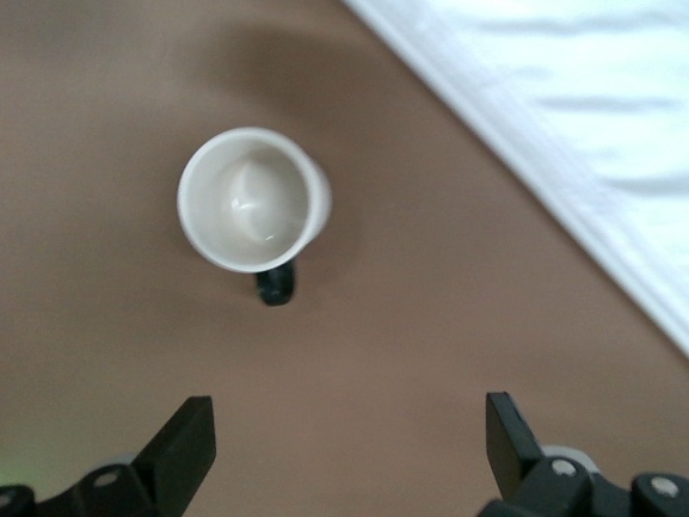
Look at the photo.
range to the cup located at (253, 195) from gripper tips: 24.7 cm
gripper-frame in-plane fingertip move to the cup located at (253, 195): left by 9.1 cm / up by 6.5 cm
